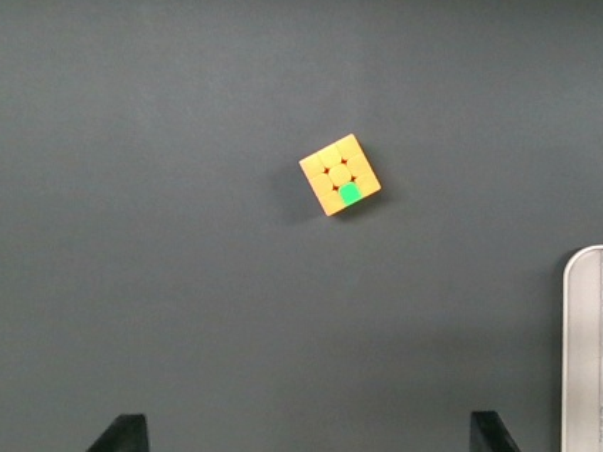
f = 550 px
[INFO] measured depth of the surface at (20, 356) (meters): 0.58
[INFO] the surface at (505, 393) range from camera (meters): 0.55
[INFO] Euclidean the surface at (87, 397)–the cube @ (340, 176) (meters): 0.35
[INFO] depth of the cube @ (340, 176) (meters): 0.49
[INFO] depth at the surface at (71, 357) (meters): 0.58
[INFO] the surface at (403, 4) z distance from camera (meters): 0.54
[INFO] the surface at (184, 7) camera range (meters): 0.55
